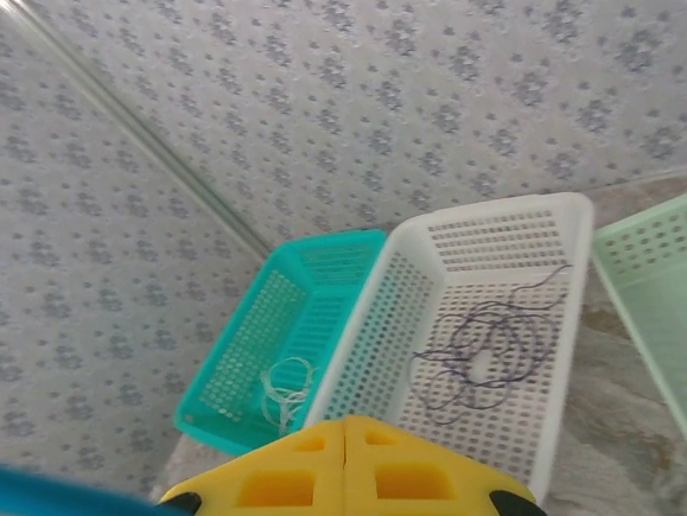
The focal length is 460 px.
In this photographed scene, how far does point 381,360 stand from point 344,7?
17.46 inches

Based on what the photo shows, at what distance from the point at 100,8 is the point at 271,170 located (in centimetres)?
36.4

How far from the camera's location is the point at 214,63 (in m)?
0.72

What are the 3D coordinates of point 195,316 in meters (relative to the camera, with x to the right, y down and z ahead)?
(-0.302, 0.118, 0.938)

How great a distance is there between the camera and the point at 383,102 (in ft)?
2.20

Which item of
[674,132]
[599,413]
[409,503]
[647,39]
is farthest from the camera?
[674,132]

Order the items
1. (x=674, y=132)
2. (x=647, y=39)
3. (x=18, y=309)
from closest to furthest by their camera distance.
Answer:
1. (x=647, y=39)
2. (x=674, y=132)
3. (x=18, y=309)

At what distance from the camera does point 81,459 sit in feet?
2.44

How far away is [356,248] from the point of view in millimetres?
716

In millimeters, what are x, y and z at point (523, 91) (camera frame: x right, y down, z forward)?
(226, -209, 584)

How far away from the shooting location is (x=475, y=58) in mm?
573

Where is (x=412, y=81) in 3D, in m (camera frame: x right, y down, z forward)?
(0.092, -0.238, 0.627)

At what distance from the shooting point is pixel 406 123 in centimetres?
68.5

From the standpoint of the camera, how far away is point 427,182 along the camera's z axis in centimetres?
75.8

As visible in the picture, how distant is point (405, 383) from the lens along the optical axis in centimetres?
58.9

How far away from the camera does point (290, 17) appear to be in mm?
616

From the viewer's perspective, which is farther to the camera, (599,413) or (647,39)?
(647,39)

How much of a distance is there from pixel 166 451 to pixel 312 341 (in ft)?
1.22

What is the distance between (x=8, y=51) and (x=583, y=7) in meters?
0.84

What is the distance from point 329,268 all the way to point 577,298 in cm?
44.4

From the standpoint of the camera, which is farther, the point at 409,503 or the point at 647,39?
the point at 647,39

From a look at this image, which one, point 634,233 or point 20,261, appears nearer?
point 634,233

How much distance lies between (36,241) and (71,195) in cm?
10.1
